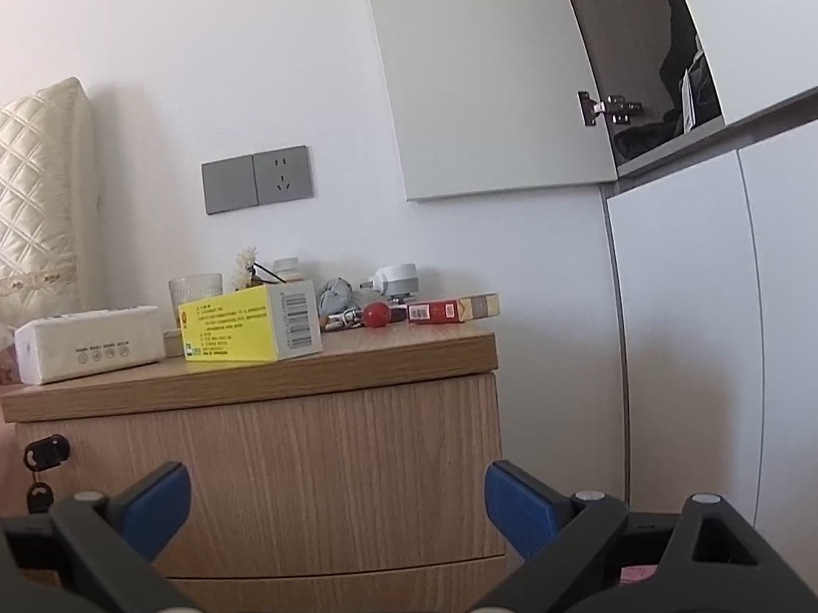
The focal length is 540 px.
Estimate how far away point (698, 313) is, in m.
0.557
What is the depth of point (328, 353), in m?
0.367
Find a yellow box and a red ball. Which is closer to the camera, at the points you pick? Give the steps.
Yellow box: at (266, 322), depth ≈ 36.0 cm
Red ball: at (378, 312), depth ≈ 58.8 cm
Compare the depths: 36.0 < 58.8
Closer: yellow box
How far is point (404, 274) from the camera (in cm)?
74.8
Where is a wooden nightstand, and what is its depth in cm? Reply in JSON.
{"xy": [338, 468], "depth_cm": 37.4}
